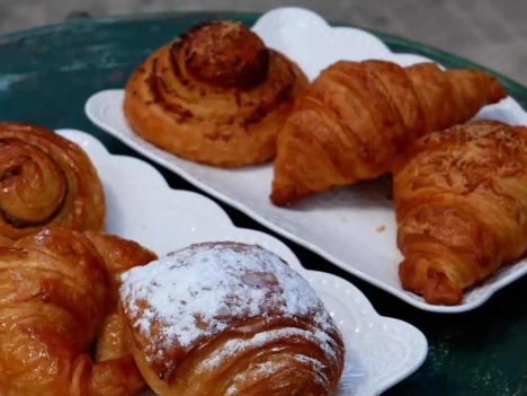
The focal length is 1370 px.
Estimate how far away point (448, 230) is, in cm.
69.4
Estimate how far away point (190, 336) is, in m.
0.59
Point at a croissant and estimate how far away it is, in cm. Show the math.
Location: (369, 122)
Endpoints: (275, 163), (482, 72)
Size in pixels = √((482 - 275)² + (163 - 72)²) = 226 px
Physical size ≈ 12.5 cm
Depth = focal length · physical size / size in pixels = 1370 · 12.5 / 226 = 75.8 cm
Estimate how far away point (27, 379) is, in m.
0.60
